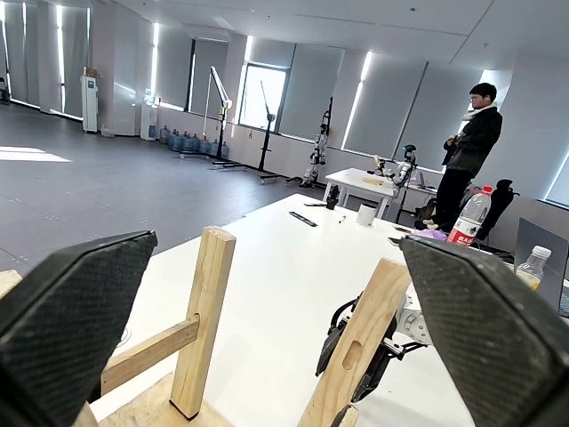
Is pixel <170, 256> farther from the camera than pixel <101, 411>, or is it the other way around? Answer in a sentence.
Ranking pixel <170, 256> and pixel <101, 411> by depth, the farther comes out as pixel <170, 256>.
Pixel <62, 253> — depth? Answer in a sentence.
Looking through the camera, pixel <62, 253> is about 6.4 centimetres away.
Which is the closer of the two, pixel <472, 254> or pixel <338, 383>? Answer in a sentence.
Looking at pixel <472, 254> and pixel <338, 383>, the camera sits closer to pixel <472, 254>.
What's the depth to pixel <58, 382>? Answer in a sentence.
From where the picture was taken, pixel <58, 382> is about 5.3 centimetres away.
Let me know the depth of pixel <95, 297>. Answer in a sentence.
Looking through the camera, pixel <95, 297> is about 6.8 centimetres away.
what's the real distance pixel <338, 383> to pixel <472, 254>
Answer in a sentence.
The straight-line distance between pixel <338, 383> and pixel <472, 254> is 26.9 centimetres.
